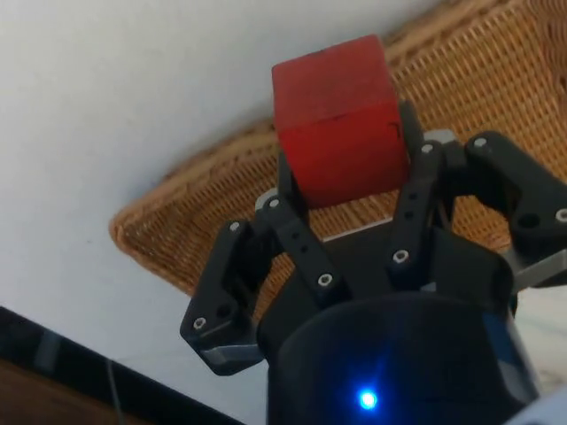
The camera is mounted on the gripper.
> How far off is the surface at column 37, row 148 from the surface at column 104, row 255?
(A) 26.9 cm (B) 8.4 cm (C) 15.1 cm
(C)
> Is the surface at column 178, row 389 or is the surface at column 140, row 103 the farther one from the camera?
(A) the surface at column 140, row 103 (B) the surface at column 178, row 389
(B)
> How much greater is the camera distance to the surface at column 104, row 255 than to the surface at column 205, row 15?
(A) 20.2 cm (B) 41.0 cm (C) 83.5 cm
(A)
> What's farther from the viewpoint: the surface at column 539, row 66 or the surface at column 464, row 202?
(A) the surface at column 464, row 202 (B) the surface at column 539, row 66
(A)
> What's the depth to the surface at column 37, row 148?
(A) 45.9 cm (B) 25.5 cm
(A)
